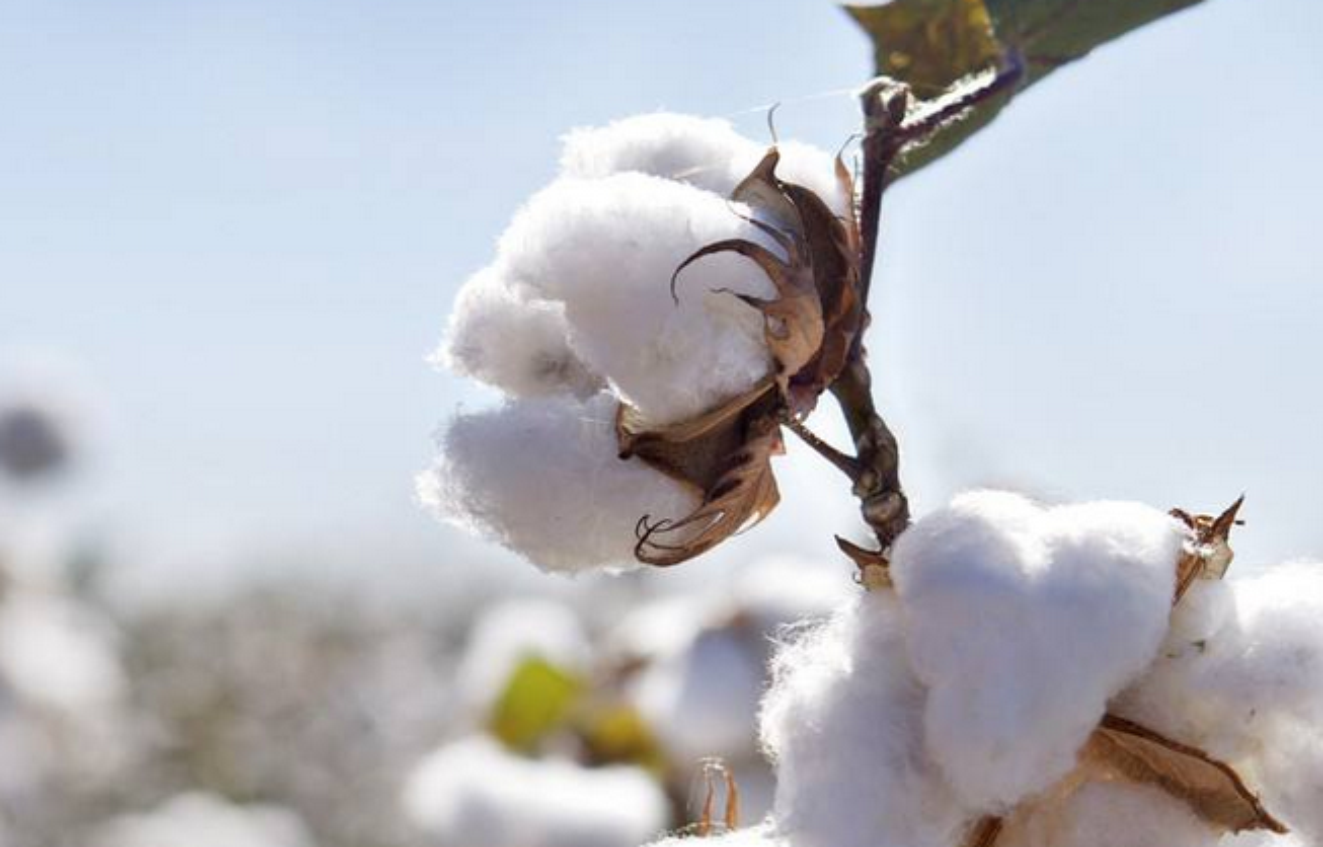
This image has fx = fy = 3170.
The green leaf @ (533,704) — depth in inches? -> 44 in.
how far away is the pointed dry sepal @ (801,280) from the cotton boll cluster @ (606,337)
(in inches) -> 1 in.
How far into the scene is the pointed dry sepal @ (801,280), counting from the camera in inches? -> 17 in.
